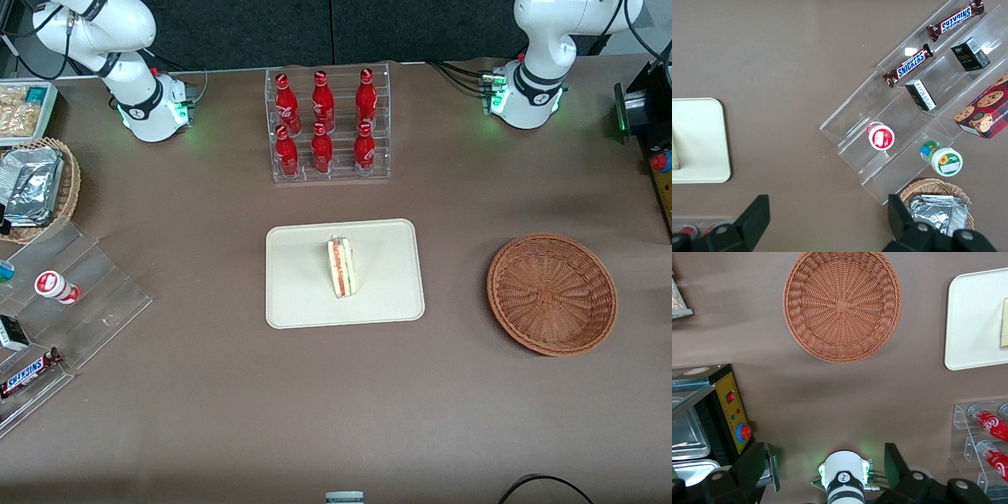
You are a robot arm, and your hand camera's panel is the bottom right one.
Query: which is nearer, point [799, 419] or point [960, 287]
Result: point [960, 287]
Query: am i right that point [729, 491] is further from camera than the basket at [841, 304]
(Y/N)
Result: N.
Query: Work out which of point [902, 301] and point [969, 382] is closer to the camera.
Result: point [902, 301]
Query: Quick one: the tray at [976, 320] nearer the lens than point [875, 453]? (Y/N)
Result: Y.
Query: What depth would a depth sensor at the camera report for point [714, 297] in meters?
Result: 0.537
